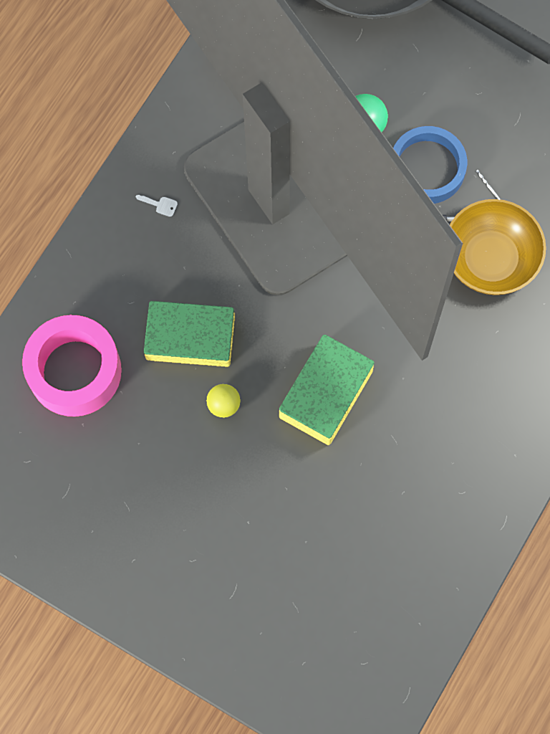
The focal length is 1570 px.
Please report the distance between the lens and the ball at column 223, row 401. Report lengths in meters. Answer in a sentence.

I'd estimate 1.84 metres.

How far does pixel column 5, row 297 lie from the point of view of this shot, in meters? Tell me briefly.

Roughly 2.88 metres.

If you measured straight from the ball at column 223, row 401 to the bowl at column 498, row 246 with a ruler, what would you get, in meters? Tell me briefly.

roughly 0.39 metres

Checking: how far is the monitor at column 324, row 163 from my camera right now, in meters? Tell me briefly.

Roughly 1.65 metres.

